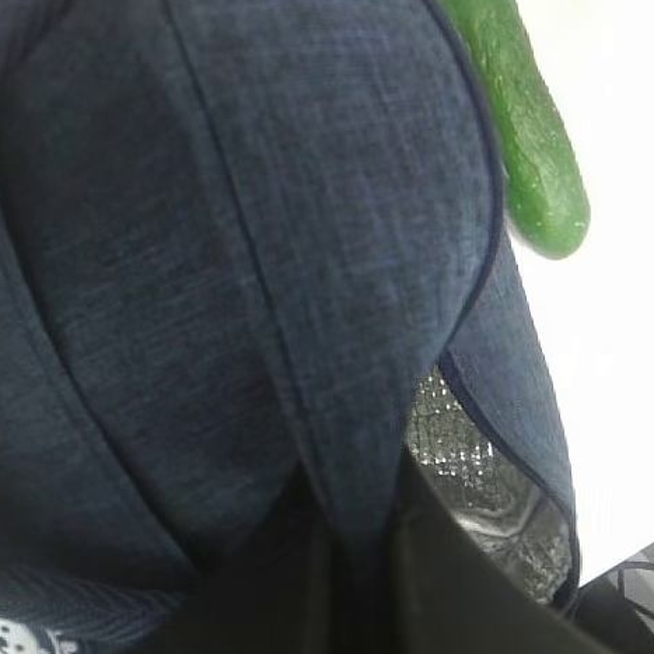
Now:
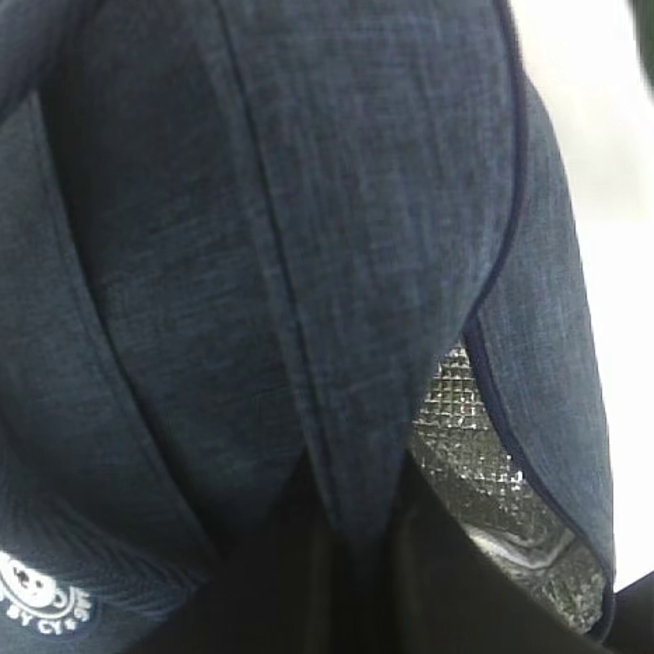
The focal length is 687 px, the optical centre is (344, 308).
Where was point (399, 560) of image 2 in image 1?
on the gripper
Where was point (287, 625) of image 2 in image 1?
on the gripper
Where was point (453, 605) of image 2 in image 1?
on the gripper
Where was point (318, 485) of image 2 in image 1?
on the gripper
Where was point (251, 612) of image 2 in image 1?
on the gripper
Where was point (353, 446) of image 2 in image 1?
moved
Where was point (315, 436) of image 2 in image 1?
moved
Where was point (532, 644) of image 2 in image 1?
on the gripper
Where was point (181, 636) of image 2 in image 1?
on the gripper
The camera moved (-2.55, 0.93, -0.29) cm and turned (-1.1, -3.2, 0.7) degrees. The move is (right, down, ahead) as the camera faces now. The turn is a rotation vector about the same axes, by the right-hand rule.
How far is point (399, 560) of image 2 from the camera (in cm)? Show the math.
Same point in image 1: it moves with the camera, so can't triangulate
Depth by eye ≈ 8.0 cm
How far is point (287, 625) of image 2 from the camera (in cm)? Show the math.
Same point in image 1: it moves with the camera, so can't triangulate
Depth by eye ≈ 6.8 cm
